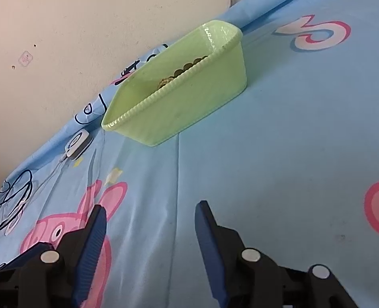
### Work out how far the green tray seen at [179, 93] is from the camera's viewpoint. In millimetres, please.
219 mm.

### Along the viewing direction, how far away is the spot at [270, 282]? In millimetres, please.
68 mm.

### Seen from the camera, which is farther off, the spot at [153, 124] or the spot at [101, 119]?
The spot at [101, 119].

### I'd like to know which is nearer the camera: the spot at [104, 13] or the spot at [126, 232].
The spot at [126, 232].

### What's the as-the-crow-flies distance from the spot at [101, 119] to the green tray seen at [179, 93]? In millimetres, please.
267 mm.

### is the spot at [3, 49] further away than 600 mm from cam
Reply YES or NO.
NO.

